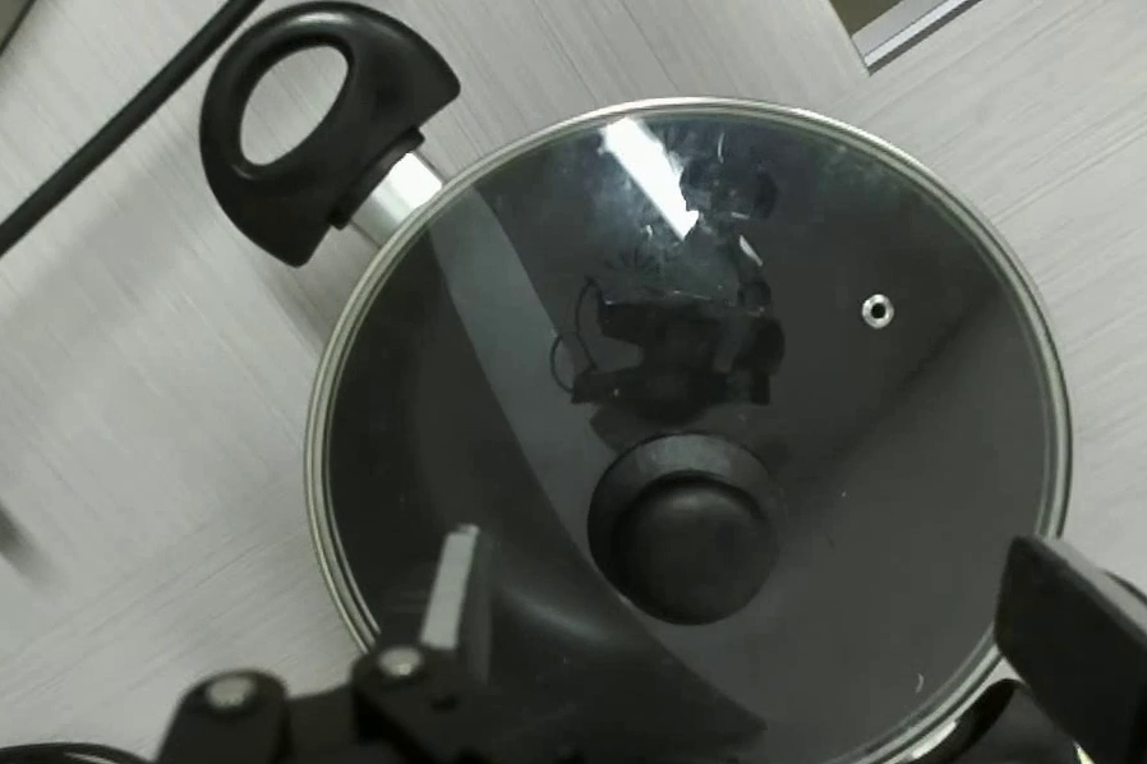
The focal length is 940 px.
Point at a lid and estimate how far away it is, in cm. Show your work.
Pixel: (691, 368)
Edge pixels: (354, 299), (1030, 531)
Span in the image = sqrt((1030 - 354)^2 + (531 - 299)^2) = 715 px
Physical span: about 23.3 cm
Depth = focal length * physical span / span in the image = 940 * 23.3 / 715 = 30.6 cm
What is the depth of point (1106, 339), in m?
0.400
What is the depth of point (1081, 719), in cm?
13.8
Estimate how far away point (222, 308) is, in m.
0.417
